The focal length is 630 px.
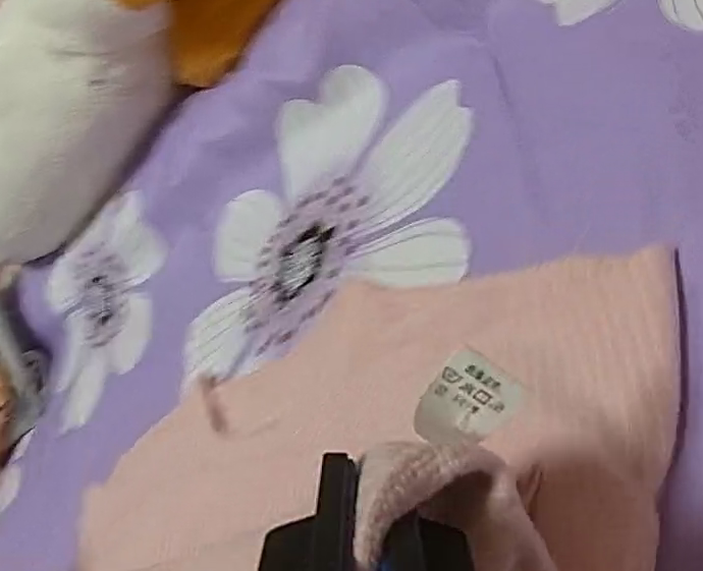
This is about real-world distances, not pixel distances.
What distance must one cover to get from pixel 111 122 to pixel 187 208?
98 mm

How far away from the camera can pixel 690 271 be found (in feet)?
0.608

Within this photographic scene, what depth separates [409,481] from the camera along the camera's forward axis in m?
0.105

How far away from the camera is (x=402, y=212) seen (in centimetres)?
31.7

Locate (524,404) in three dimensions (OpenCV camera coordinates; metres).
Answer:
(0.054, 0.037, 0.190)

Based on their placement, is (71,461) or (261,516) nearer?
(261,516)

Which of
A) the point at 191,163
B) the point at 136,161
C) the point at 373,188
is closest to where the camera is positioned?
the point at 373,188

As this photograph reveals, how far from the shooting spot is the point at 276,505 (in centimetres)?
26.4

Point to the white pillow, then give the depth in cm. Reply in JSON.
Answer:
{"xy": [38, 109], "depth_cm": 45.1}

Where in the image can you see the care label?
(471, 399)

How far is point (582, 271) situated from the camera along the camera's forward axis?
0.209 metres

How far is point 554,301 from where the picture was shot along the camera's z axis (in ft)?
0.691

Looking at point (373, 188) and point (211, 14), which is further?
point (211, 14)

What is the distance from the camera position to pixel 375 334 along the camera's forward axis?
269 millimetres

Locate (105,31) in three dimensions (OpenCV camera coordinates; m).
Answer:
(-0.174, -0.182, 0.396)

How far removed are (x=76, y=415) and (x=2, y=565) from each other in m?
0.219

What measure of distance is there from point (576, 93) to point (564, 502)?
0.186 m

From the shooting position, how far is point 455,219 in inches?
11.22
